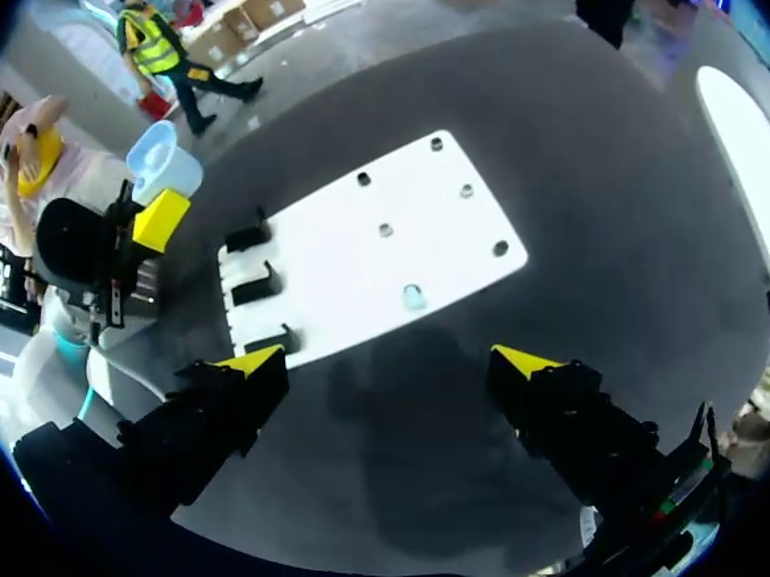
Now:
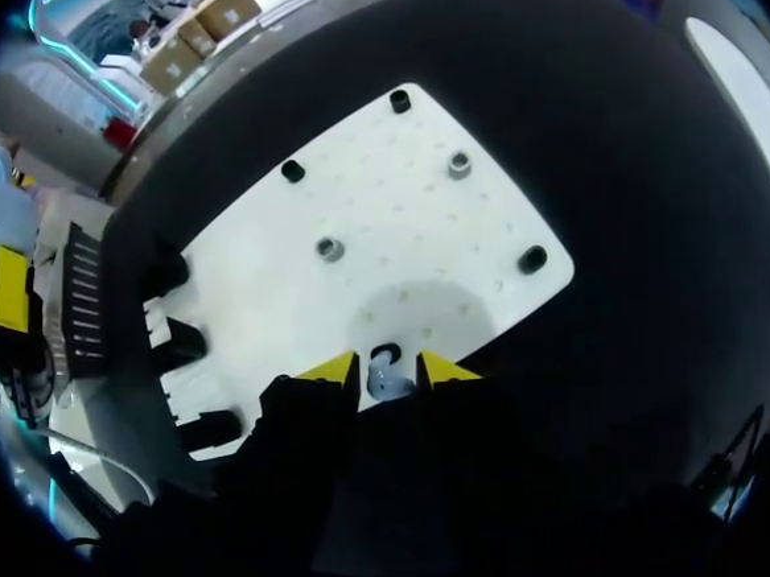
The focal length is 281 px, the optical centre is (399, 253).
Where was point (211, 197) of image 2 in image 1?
[294, 185]
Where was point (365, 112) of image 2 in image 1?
[413, 148]
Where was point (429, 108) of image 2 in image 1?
[455, 152]
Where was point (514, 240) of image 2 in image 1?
[491, 236]
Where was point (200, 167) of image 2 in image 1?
[281, 160]
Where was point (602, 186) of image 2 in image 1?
[557, 212]
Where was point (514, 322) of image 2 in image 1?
[484, 285]
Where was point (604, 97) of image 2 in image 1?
[576, 150]
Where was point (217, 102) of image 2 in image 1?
[292, 109]
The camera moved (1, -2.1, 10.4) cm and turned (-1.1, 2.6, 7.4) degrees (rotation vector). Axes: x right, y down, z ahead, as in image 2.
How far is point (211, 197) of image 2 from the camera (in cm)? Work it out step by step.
In image 1: (294, 185)
Lens distortion: too large to triangulate
Depth ≈ 19.0 cm
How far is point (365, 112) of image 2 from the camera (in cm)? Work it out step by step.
In image 1: (413, 148)
Lens distortion: too large to triangulate
Depth ≈ 16.5 cm
